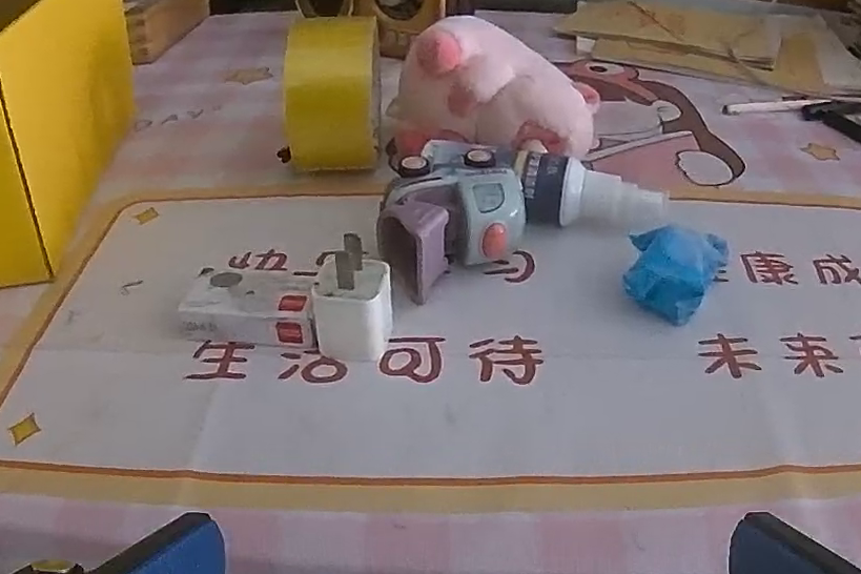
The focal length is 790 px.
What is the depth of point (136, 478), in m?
0.244
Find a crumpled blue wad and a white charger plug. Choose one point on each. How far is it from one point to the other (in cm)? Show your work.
Crumpled blue wad: pixel (670, 264), depth ≈ 30.5 cm
White charger plug: pixel (351, 307), depth ≈ 27.9 cm
Offset in the image plane ≈ 12.3 cm
Depth offset = 30.5 - 27.9 = 2.6 cm
Straight-line distance = sqrt(offset in the image plane^2 + depth offset^2) = sqrt(12.3^2 + 2.6^2) = 12.6 cm
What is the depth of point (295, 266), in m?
0.342
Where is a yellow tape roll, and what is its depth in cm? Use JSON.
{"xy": [328, 107], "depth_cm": 36.2}
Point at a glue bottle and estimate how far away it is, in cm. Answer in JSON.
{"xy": [596, 190], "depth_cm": 35.4}
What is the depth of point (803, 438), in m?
0.262
